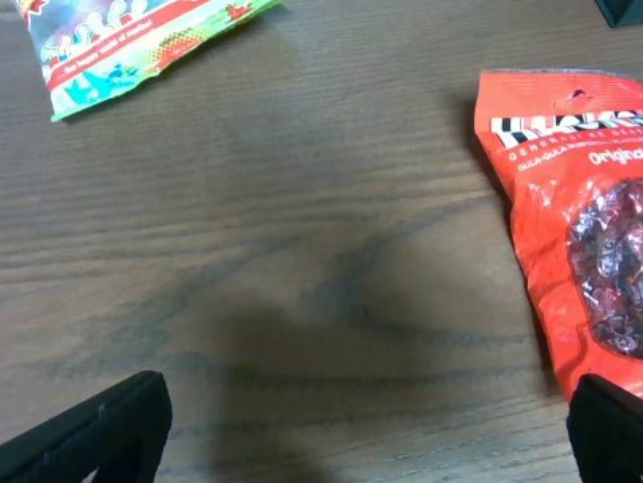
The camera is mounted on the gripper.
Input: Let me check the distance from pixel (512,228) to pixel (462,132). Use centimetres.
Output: ~6 centimetres
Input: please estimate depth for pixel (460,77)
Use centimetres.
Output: ~24 centimetres
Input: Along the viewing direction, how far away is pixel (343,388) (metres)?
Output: ~0.19 metres
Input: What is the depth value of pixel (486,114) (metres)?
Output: ~0.20 metres
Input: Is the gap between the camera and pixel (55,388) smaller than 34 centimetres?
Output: yes
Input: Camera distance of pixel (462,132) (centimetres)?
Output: ~23 centimetres
